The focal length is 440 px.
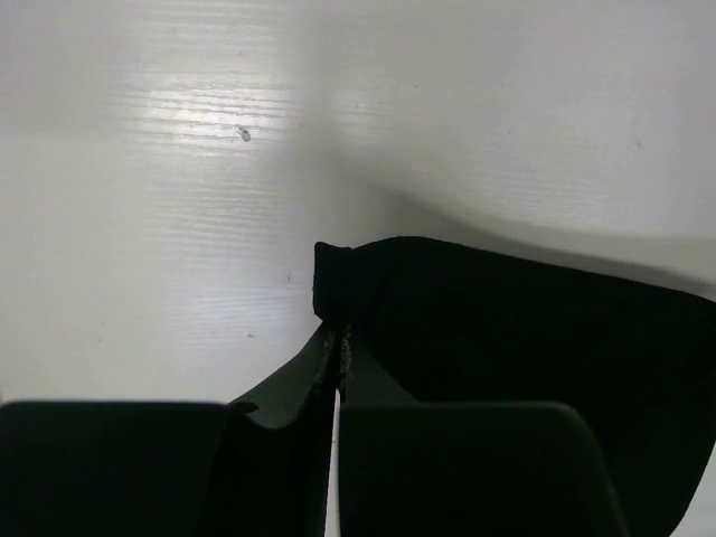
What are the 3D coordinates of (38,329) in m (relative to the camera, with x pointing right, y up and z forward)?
(-0.182, -0.032, 0.248)

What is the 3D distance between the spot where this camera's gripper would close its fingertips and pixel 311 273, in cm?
10.5

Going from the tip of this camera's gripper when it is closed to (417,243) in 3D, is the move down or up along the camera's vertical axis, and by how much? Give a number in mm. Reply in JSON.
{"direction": "up", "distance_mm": 33}

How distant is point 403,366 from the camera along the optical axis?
0.251 meters

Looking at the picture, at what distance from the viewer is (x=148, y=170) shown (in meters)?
0.222

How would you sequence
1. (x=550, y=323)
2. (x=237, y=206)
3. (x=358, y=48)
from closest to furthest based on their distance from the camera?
1. (x=358, y=48)
2. (x=237, y=206)
3. (x=550, y=323)

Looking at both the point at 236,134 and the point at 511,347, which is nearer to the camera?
the point at 236,134

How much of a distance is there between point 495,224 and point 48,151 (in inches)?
9.29

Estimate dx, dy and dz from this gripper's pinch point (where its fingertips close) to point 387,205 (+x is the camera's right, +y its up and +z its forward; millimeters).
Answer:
(22, 54, 92)

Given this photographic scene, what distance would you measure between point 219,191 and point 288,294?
6.9cm

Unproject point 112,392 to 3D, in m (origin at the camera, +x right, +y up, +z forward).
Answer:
(-0.151, -0.073, 0.268)

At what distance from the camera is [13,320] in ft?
0.801

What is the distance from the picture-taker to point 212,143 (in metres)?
0.220

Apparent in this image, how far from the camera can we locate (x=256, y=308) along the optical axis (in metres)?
0.256

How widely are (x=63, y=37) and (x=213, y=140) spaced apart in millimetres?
76

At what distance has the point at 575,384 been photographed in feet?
0.876

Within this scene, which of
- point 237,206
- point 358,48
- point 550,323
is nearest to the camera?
point 358,48

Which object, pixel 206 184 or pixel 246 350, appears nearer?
pixel 206 184

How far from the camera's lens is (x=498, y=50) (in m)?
0.217

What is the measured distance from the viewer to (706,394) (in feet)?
0.898

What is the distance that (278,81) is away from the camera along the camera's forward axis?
0.212 metres

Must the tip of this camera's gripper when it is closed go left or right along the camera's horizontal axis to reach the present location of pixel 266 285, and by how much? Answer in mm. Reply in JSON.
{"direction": "left", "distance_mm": 46}

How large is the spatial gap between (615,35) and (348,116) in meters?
0.141

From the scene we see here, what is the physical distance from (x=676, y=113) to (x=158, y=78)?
271mm

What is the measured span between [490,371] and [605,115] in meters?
0.155

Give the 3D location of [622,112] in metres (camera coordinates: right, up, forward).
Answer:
(0.143, 0.087, 0.235)

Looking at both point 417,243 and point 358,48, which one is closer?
point 358,48
